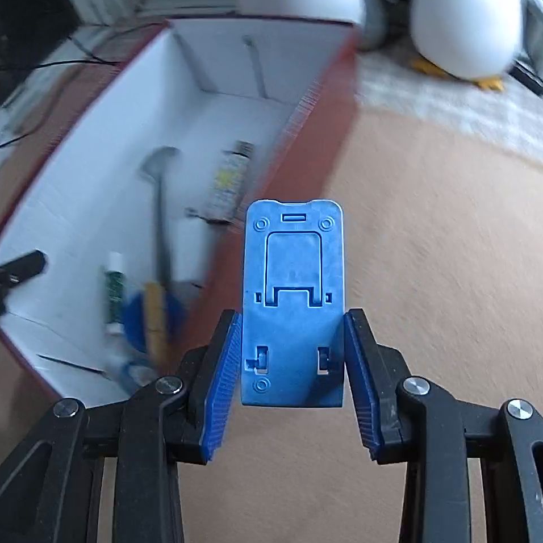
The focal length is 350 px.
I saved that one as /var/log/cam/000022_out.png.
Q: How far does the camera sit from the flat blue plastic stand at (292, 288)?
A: Looking through the camera, the flat blue plastic stand at (292, 288) is about 12.2cm away.
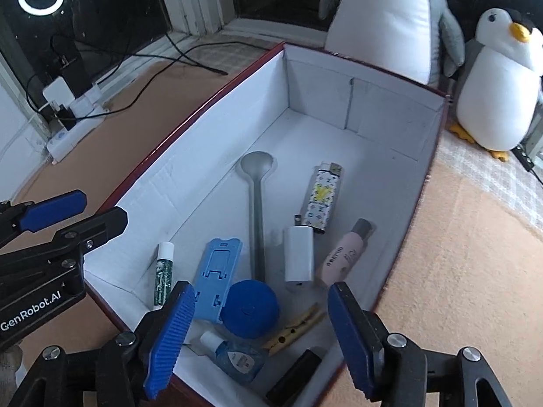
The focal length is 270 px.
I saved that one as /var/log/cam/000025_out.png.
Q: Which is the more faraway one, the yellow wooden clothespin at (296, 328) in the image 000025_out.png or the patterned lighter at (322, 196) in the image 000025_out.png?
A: Ranking the yellow wooden clothespin at (296, 328) in the image 000025_out.png and the patterned lighter at (322, 196) in the image 000025_out.png by depth, the farther comes out as the patterned lighter.
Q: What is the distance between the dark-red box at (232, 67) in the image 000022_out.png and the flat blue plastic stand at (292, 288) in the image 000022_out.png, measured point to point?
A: The dark-red box at (232, 67) in the image 000022_out.png and the flat blue plastic stand at (292, 288) in the image 000022_out.png sit about 27.7cm from each other.
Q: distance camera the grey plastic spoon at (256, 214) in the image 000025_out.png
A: The distance between the lens and the grey plastic spoon at (256, 214) in the image 000025_out.png is 27.0cm.
